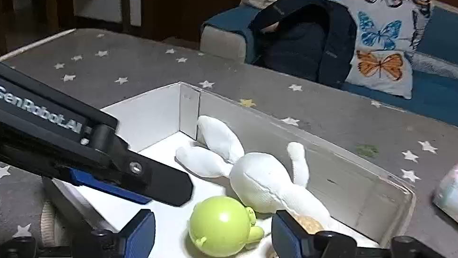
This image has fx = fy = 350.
- If the robot must leave behind whichever item appears nearer the top of the photo, which of the white plush rabbit or the green toy does it take?
- The green toy
- Placing a thin print of this photo face up on a lightbox and looking down, which side would the white box at (368,202) appear on: right or left?
- Right
